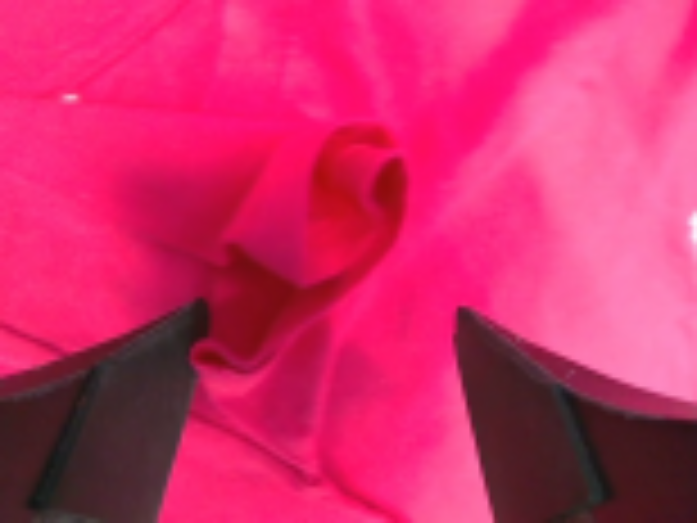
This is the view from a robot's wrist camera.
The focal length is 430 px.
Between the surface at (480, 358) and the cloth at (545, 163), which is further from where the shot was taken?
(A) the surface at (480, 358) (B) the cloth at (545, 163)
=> (B)
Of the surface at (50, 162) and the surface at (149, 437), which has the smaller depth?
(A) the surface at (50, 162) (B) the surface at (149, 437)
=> (B)
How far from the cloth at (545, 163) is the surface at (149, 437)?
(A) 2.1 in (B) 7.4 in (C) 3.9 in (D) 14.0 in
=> (B)
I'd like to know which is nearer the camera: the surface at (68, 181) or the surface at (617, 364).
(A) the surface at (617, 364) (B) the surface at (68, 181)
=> (B)
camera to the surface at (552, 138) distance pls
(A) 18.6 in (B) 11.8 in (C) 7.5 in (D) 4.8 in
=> (C)
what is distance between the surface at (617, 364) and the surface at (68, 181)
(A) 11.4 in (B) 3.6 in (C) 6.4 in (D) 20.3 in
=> (A)
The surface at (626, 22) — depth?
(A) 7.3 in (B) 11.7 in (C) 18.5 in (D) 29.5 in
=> (A)
